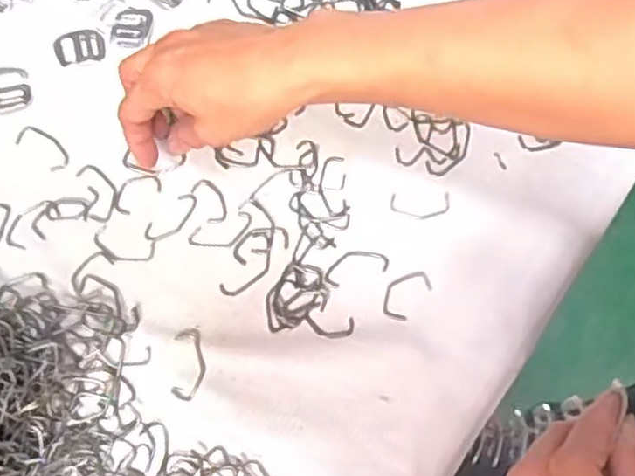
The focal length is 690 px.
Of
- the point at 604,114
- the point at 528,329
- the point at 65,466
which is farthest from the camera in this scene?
the point at 528,329

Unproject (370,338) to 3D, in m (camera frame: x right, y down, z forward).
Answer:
(0.032, 0.060, 0.418)

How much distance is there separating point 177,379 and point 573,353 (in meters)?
1.004

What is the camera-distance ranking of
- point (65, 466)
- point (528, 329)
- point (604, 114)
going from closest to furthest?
point (604, 114)
point (65, 466)
point (528, 329)

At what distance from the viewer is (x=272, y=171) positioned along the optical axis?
44.6 cm

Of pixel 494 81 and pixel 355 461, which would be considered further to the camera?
pixel 355 461

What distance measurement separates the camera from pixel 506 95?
31.6 centimetres

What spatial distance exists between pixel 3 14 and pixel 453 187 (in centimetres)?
32.5

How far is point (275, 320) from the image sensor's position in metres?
0.418

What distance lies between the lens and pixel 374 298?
0.427 m

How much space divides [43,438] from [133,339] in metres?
0.072

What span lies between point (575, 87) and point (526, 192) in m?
0.161

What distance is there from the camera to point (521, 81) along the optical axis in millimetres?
308

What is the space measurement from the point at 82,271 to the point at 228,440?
5.30 inches

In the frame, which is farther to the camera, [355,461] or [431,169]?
[431,169]

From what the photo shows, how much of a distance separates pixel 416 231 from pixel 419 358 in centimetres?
8.0

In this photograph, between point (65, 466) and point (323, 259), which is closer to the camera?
point (65, 466)

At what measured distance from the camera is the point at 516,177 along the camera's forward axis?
0.458 metres

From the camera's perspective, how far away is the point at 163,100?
1.211ft

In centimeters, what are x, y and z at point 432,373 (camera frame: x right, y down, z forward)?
(6.8, 8.0, 41.3)

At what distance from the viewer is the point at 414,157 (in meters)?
0.456

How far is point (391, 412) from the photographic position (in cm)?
40.6

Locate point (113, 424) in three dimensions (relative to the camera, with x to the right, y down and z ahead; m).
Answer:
(-0.116, 0.106, 0.393)
